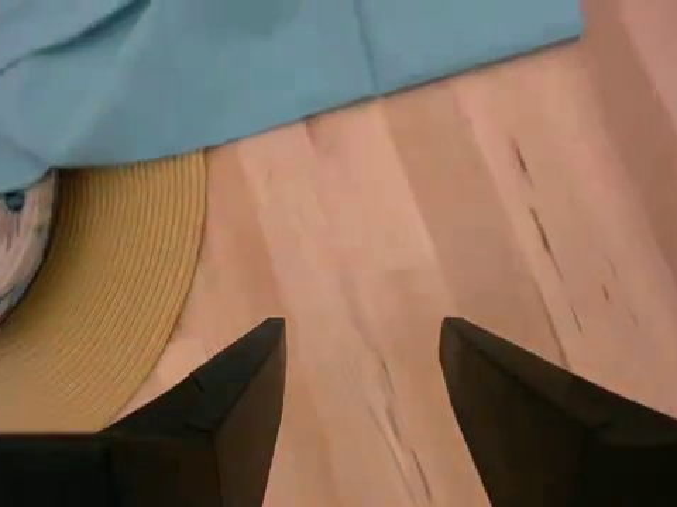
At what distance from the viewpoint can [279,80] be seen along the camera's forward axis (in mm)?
278

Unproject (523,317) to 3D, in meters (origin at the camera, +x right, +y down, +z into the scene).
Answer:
(0.094, 0.033, 0.236)

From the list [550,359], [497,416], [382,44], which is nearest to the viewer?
[497,416]

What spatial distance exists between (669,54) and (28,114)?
14.26 inches

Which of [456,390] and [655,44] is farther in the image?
[655,44]

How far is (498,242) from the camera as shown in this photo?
0.798 feet

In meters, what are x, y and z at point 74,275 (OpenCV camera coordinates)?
(-0.170, 0.014, 0.286)

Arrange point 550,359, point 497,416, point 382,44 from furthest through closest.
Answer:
point 382,44, point 550,359, point 497,416

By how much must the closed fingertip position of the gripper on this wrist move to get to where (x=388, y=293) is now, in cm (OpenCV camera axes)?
(2.1, 0.3, 14.1)

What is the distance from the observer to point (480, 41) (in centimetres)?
26.0

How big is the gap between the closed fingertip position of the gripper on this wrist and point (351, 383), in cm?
14.7

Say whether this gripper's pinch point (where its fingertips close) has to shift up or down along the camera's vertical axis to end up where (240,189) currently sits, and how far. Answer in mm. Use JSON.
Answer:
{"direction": "up", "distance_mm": 58}

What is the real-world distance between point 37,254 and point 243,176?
13.6 centimetres

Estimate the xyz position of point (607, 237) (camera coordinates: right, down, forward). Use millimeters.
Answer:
(134, -8, 234)

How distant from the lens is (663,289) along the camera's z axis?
0.742 feet

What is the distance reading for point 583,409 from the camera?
6.5 centimetres

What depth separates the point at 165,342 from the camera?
26.8cm

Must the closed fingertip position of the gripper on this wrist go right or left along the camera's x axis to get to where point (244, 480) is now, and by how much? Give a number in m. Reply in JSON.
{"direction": "left", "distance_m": 0.021}

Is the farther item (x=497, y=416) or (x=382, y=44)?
(x=382, y=44)

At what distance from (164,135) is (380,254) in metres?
0.151

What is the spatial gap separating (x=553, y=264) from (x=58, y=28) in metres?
0.333

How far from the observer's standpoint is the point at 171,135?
278 mm

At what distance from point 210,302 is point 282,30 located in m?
0.173

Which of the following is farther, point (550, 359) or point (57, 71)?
point (57, 71)

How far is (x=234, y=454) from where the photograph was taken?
63mm

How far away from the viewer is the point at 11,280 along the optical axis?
0.899 ft

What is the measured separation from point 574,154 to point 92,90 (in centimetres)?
28.2
